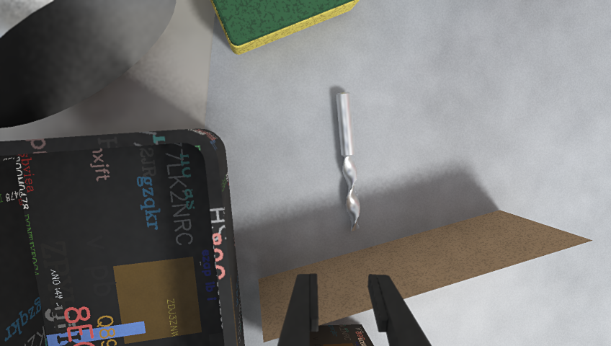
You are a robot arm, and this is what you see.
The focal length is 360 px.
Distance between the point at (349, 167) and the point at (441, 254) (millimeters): 60
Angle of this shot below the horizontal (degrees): 78
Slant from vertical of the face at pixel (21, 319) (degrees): 0
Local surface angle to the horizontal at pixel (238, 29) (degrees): 0
